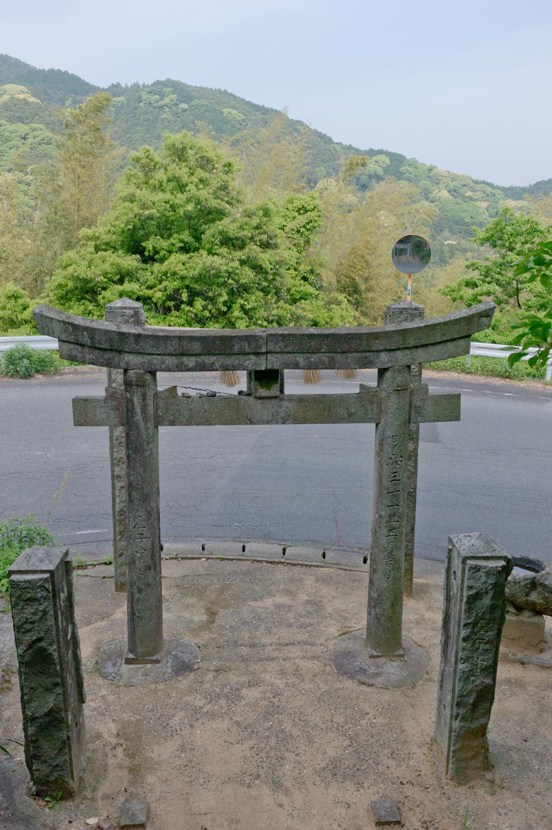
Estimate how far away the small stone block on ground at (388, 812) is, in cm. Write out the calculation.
Edges: (371, 812), (400, 812)
True size ≈ 14.5 cm
Size in the image = 400 - 371 = 29 px
Focal length ≈ 690 px
Distance from the camera = focal length * true size / size in the image = 690 * 14.5 / 29 = 345.0 cm
